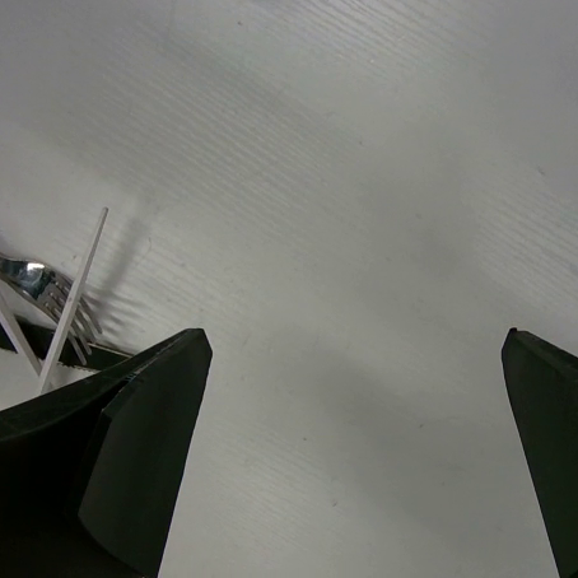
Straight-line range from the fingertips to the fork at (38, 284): 20 centimetres.
